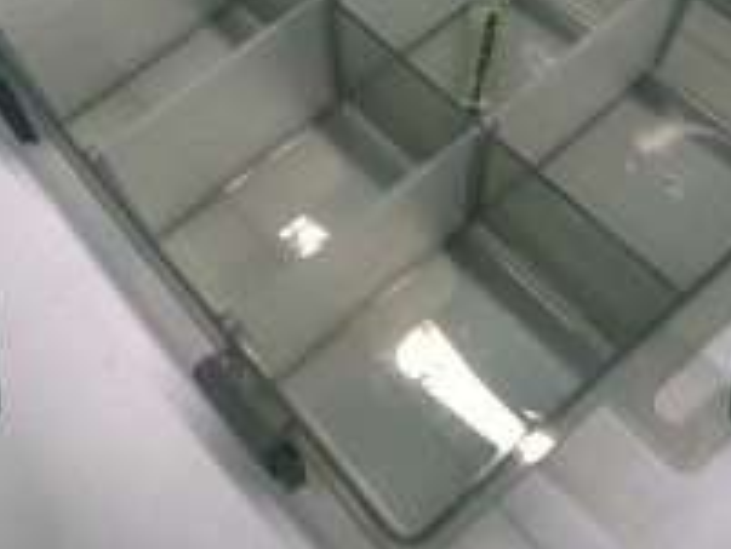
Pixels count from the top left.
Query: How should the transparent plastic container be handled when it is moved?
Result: Keep it level and grip its sides
Query: distance from the point at 92,510 to the point @ 485,45?
Result: roughly 14.6 cm
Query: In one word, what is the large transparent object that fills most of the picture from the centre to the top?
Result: Organizer
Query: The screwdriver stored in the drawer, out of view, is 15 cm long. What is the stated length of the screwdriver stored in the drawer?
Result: The screwdriver is stated to be 15 cm long.
Query: What depth would a depth sensor at the camera report for the point at 92,510?
Result: roughly 17.1 cm
Query: For this image, determine the depth of the point @ 485,45.
Result: roughly 20.3 cm
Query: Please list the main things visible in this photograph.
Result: Clear divided box, green labelled item, white surface
